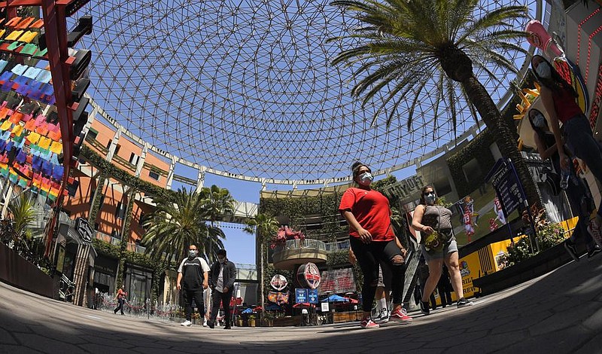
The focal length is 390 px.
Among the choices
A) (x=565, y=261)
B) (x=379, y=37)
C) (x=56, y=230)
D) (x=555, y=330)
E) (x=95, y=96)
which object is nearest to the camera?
(x=555, y=330)

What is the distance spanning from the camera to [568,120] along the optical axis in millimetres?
4027

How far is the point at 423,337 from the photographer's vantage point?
9.52 ft

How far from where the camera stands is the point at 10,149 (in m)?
17.2

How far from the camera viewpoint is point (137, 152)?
45.8 metres

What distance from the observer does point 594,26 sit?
34.6 ft

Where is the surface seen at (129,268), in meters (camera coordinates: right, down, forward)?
(-17.82, 9.47, 40.59)

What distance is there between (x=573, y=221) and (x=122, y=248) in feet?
124

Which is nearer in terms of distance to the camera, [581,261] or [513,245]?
[581,261]

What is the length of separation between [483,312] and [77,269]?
891 inches

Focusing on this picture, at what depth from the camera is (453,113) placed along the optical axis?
750 inches

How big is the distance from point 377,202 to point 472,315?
6.57 ft

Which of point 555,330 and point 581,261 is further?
point 581,261

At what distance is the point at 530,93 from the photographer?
1642cm

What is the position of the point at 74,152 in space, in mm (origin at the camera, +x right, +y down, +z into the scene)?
(-8933, -966, 15477)

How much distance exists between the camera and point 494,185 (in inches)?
508

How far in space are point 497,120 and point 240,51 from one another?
34182 mm

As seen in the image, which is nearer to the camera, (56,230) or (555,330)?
(555,330)

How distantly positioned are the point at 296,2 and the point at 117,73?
21086 mm

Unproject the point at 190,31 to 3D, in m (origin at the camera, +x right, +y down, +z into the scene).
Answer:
(-11.29, -14.81, 39.84)

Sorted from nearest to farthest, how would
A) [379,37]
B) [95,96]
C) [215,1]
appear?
[379,37] → [215,1] → [95,96]

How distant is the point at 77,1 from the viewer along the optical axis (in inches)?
327

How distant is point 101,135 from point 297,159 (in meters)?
25.9
